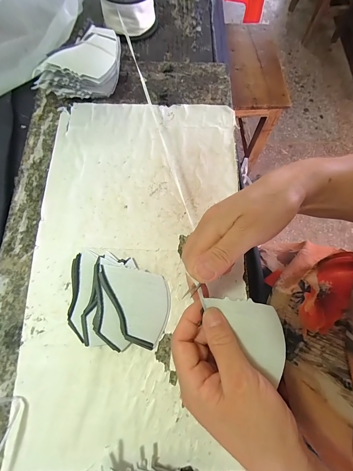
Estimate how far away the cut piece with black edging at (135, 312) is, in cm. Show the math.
Edges: (113, 265), (150, 350)
Actual size: about 10.1 cm
Apparent size = sqrt((150 - 113)^2 + (350 - 265)^2) = 93 px
Focal length: about 250 px
Depth = focal length * actual size / apparent size = 250 * 10.1 / 93 = 27.2 cm
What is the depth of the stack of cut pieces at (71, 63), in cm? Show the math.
Edges: (33, 70), (119, 70)
Actual size: about 12.4 cm
Apparent size = 119 - 33 = 86 px
Depth = focal length * actual size / apparent size = 250 * 12.4 / 86 = 36.0 cm
